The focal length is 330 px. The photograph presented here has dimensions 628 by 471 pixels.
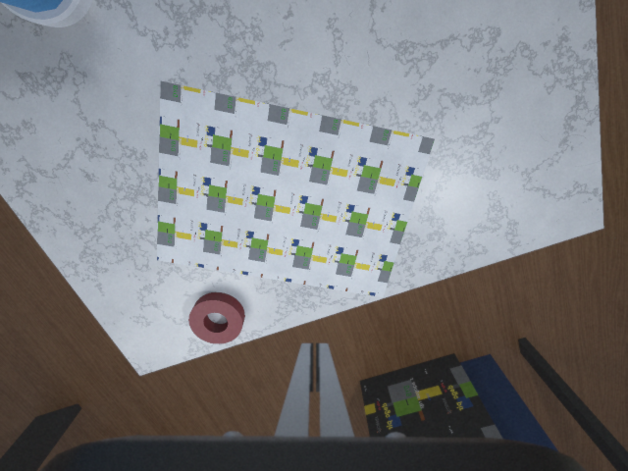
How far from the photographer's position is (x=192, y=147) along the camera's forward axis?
36.9 centimetres

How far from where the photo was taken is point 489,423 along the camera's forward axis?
1.31 m

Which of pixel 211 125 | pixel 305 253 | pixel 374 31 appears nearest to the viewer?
pixel 374 31

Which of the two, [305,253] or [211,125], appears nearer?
[211,125]

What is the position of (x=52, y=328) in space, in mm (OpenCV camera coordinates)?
(-1233, 437, 1575)

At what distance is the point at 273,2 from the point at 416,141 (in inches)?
7.87

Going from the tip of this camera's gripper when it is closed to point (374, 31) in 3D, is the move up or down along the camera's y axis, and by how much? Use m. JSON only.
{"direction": "up", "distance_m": 0.244}

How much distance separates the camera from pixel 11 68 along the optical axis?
13.27 inches

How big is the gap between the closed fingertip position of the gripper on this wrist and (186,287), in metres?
0.35

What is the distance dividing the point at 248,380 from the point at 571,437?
6.146ft

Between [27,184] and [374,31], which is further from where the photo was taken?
[27,184]

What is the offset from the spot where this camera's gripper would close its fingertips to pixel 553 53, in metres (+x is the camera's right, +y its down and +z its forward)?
(0.243, -0.228, 0.208)

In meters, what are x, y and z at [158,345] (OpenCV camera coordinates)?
(-0.221, 0.157, 0.475)

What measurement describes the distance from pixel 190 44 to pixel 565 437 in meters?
2.61

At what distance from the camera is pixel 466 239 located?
0.42 metres

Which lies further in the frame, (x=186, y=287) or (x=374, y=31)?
(x=186, y=287)

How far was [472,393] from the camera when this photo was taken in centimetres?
144.5

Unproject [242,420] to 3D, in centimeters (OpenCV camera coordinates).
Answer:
(-39.0, 101.3, 183.1)

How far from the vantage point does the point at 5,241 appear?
1.40 meters

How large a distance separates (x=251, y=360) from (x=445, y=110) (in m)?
1.58

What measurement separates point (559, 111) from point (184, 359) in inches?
22.24

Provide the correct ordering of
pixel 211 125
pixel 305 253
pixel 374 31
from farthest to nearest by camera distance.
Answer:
pixel 305 253 > pixel 211 125 > pixel 374 31

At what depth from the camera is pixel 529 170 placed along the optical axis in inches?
15.15

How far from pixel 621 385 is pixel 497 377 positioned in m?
0.82

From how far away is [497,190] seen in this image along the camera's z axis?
394mm

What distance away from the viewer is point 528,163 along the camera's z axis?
382 millimetres

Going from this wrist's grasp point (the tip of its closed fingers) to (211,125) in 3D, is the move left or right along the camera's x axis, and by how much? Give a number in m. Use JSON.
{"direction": "left", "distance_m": 0.111}
